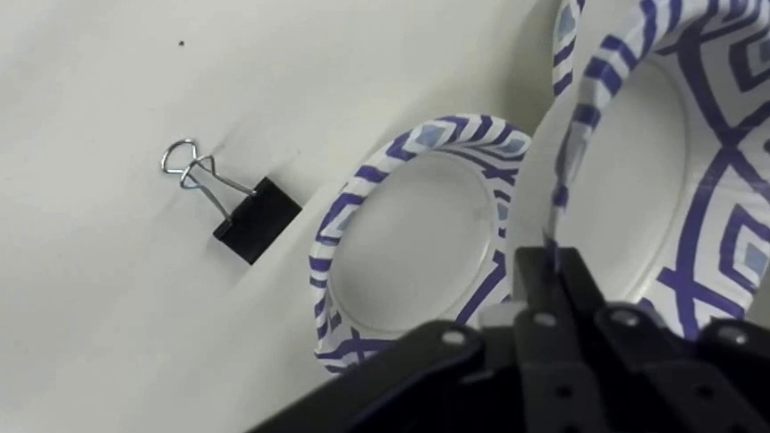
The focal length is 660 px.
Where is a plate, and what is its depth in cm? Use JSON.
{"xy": [414, 224], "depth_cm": 32.3}
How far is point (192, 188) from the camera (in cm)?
26.3
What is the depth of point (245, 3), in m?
0.251
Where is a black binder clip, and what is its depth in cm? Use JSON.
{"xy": [251, 227], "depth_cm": 27.4}
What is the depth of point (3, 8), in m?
0.208
